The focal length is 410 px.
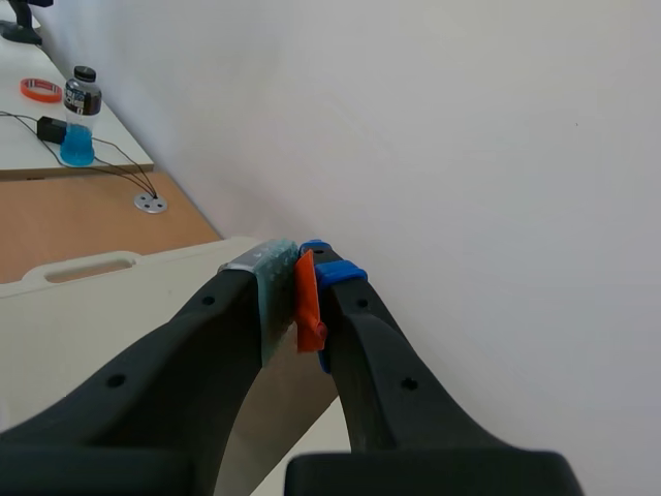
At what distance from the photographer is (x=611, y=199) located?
485mm

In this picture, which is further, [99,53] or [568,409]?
[99,53]

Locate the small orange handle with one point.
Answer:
(307, 304)

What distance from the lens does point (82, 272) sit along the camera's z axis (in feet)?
1.634

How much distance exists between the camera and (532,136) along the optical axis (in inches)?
20.56

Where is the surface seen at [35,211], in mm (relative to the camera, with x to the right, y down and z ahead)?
(-598, -68, 791)

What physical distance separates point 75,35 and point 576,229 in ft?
4.817

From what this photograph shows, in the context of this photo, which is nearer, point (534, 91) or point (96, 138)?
point (534, 91)

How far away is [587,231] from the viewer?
1.664ft

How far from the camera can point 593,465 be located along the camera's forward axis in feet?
1.827

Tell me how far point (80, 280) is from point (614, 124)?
65.3 cm

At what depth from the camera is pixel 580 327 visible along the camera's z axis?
533mm

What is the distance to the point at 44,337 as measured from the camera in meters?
0.409

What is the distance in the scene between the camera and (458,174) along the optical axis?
23.31 inches

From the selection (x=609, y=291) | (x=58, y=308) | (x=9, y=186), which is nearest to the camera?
(x=58, y=308)

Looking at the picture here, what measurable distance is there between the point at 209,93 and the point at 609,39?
75.2 cm

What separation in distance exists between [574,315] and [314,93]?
0.544 m

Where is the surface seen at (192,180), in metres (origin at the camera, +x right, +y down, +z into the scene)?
(-0.360, -0.162, 1.005)
